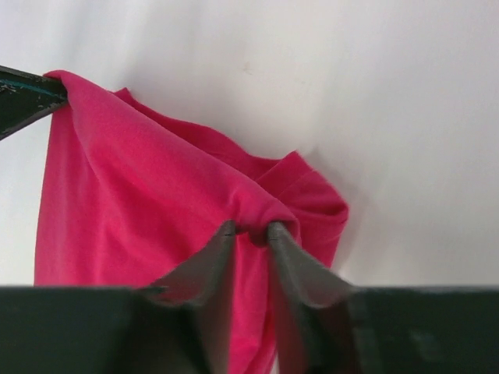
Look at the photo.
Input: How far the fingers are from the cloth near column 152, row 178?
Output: It's 6.8 cm.
